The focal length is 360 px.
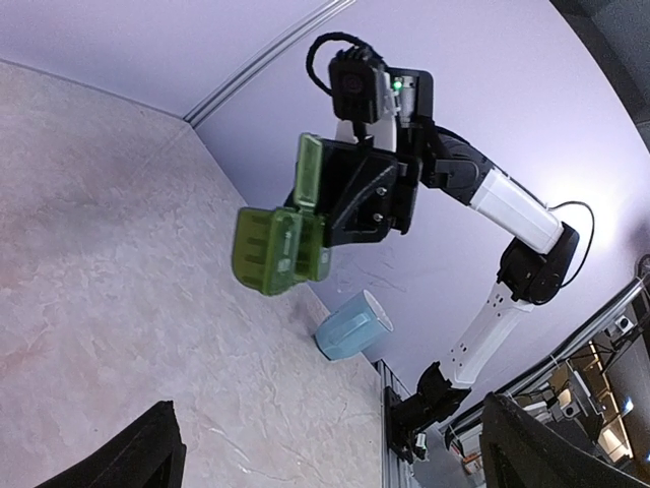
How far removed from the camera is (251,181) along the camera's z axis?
2.676 ft

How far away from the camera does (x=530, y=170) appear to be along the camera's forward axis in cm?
72.8

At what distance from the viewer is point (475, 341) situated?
538 millimetres

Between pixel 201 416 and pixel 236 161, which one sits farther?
pixel 236 161

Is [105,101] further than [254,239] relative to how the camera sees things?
Yes

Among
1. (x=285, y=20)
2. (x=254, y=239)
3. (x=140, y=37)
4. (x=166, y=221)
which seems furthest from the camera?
(x=285, y=20)

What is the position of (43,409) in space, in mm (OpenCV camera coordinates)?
(-163, 95, 146)

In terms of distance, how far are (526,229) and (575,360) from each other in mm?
617

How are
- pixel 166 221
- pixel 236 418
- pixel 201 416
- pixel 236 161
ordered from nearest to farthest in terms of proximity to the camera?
pixel 201 416, pixel 236 418, pixel 166 221, pixel 236 161

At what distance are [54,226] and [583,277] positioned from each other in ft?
3.32

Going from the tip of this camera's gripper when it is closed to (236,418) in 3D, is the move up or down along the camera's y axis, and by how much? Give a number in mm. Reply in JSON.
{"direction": "down", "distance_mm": 106}

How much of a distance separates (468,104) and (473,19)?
0.23m

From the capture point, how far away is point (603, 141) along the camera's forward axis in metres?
0.69

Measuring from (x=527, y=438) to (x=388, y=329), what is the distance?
49.0 cm

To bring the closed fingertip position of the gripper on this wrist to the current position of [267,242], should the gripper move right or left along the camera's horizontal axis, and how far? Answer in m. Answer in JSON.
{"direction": "left", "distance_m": 0.028}

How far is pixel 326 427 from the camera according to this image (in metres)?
0.41

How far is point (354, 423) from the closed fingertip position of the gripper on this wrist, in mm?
448

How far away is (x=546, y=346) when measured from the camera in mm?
777

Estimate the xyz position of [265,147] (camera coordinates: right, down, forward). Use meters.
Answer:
(-0.139, -0.223, 0.800)

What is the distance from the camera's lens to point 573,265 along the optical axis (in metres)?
0.74

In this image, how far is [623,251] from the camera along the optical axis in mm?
715

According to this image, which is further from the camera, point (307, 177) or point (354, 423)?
point (354, 423)

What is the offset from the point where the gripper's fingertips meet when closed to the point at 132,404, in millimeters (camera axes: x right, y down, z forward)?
(-137, 61, 115)

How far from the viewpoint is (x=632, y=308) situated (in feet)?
2.33

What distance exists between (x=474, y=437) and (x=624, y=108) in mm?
1009

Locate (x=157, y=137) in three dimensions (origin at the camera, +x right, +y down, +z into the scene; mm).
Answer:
(-280, -178, 536)

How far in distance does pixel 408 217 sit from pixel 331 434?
296 millimetres
